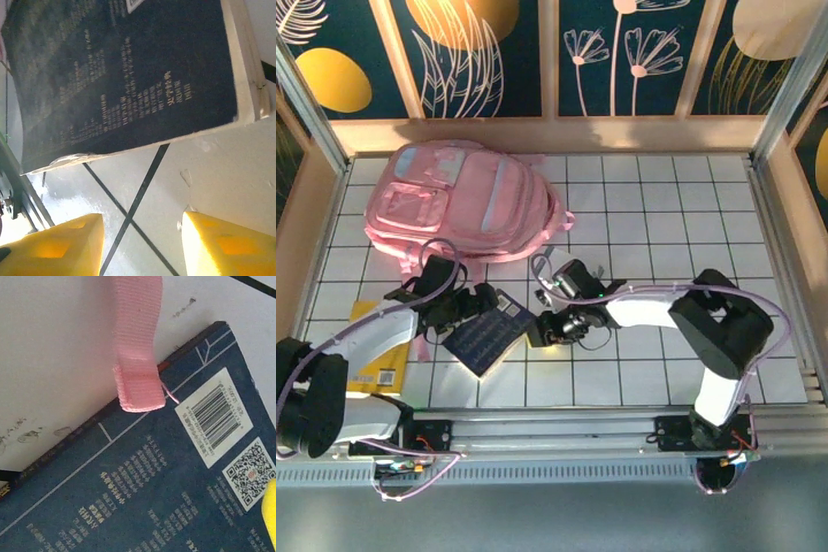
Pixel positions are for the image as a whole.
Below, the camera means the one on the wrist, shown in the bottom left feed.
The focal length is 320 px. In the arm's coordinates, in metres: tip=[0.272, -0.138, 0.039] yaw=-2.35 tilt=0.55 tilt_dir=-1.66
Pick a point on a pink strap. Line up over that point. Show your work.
Pink strap: at (134, 300)
Spot straight below the gripper: (75, 464)
Error right in the picture ≈ 0.027 m
Error up in the picture ≈ 0.059 m
Picture right, in the arm's axes = (cos(yaw), sin(yaw)) = (cos(-2.35), sin(-2.35)) = (-0.703, -0.711)
Picture up, in the arm's axes = (-sin(yaw), cos(yaw)) = (0.711, -0.703)
Move = error right · picture right + error up · picture up = 0.027 · (-0.703, -0.711) + 0.059 · (0.711, -0.703) = (0.023, -0.061) m
Goal = tip + move = (0.272, -0.138) + (0.023, -0.061) = (0.295, -0.199) m
Length of the move = √(0.023² + (-0.061)²) = 0.065 m
Lined up to begin with (within 0.02 m)? 0.065 ≥ 0.02, so no
